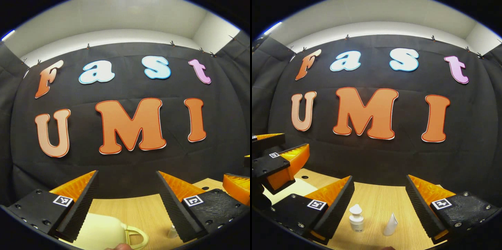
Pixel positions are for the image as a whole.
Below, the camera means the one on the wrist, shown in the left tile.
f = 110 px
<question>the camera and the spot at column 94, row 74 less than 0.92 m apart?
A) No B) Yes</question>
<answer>B</answer>
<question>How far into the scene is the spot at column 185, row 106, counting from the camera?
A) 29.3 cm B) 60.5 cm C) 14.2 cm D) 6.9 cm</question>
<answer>B</answer>
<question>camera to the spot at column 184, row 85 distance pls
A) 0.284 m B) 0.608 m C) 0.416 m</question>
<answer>B</answer>
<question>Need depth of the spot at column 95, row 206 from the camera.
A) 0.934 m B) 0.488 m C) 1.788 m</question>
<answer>B</answer>
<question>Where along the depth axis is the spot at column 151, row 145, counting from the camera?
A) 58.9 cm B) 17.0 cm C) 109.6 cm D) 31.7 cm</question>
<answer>A</answer>
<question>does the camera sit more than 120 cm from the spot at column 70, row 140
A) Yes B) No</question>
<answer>B</answer>
